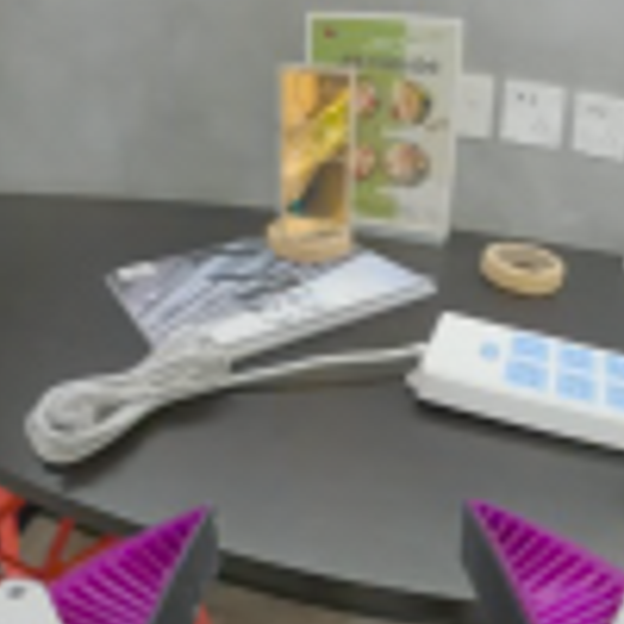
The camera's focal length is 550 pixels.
Does the photo show a dark table? Answer yes or no. -> Yes.
Find the white power strip. Give the pixel, then the depth in centimetres. -> x=583, y=383, 38.4 cm
the depth at the poster at x=383, y=121 in centimetres? -> 69.6
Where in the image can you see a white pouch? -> No white pouch visible.
